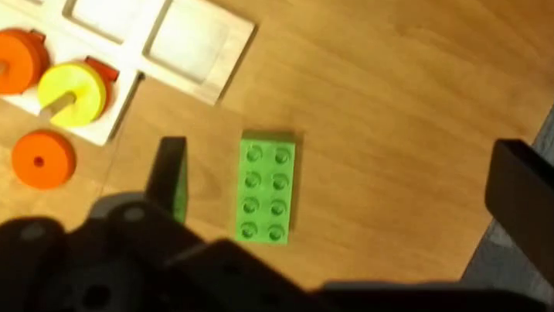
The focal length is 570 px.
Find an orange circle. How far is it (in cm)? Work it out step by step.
Position in the image: (44, 162)
Endpoints: (11, 159), (75, 159)
Size in the image = 75 - 11 = 64 px
Actual size ≈ 3.9 cm
Distance = focal length × actual size / size in the image = 570 × 3.9 / 64 = 34.7 cm
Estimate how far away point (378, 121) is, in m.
0.334
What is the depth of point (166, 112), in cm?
34.5
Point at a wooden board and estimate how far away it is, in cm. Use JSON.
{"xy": [161, 32], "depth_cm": 33.1}
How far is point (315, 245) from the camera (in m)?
0.356
